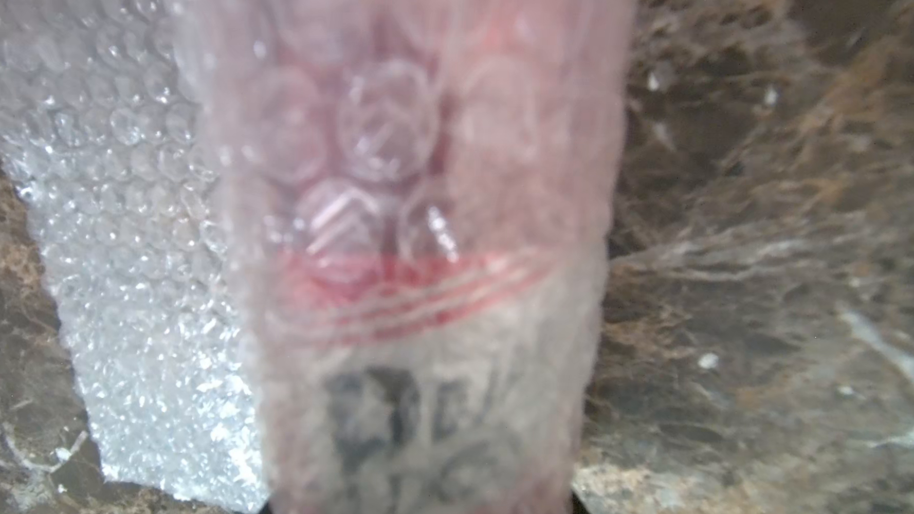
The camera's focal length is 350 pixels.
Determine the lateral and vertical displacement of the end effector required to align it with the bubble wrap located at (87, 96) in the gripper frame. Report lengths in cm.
The alignment correction needed for the bubble wrap located at (87, 96) in the gripper frame is 10.1 cm left and 8.5 cm up.
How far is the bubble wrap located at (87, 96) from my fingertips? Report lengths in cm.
Around 14.1 cm to the bubble wrap located at (87, 96).
